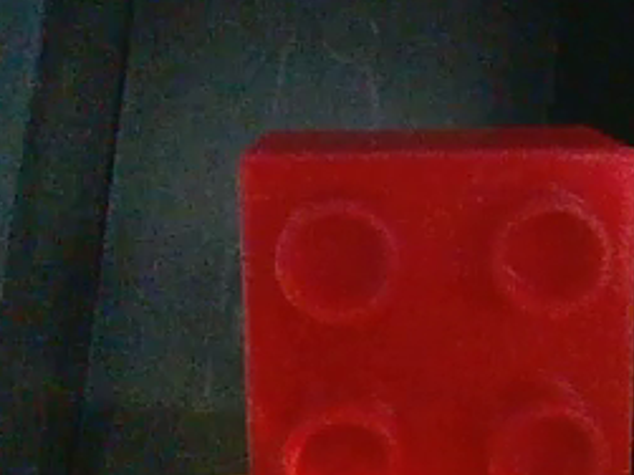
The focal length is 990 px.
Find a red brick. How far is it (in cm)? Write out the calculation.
Position in the image: (438, 413)
Endpoints: (251, 459), (630, 459)
Apparent size = 630 − 251 = 379 px
Actual size ≈ 3.2 cm
Depth = focal length × actual size / apparent size = 990 × 3.2 / 379 = 8.4 cm
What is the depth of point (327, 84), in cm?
22.5
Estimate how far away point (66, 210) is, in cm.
17.5
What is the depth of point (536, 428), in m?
0.082
